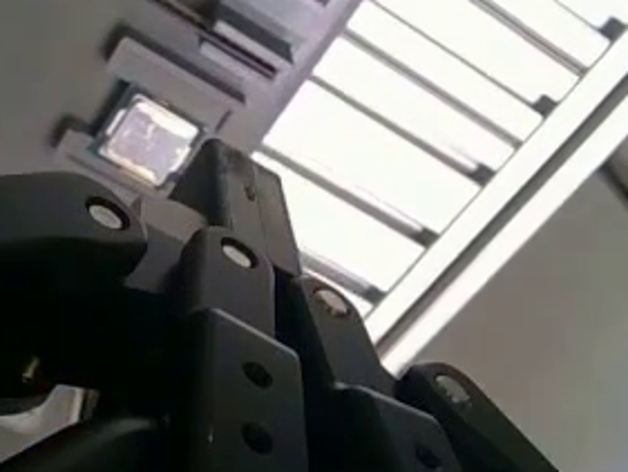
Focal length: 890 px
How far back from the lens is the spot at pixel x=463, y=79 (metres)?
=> 0.381 m
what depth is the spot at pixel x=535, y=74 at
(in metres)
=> 0.384 m
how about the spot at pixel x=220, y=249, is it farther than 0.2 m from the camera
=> no
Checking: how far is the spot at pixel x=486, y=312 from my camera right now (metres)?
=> 1.460 m
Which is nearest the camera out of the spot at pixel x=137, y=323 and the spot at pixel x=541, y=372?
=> the spot at pixel x=137, y=323
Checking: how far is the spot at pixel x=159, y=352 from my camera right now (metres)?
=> 0.105 m
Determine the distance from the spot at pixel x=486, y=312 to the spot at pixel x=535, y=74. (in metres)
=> 1.107 m
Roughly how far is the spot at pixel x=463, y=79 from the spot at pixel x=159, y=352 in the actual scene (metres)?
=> 0.298 m
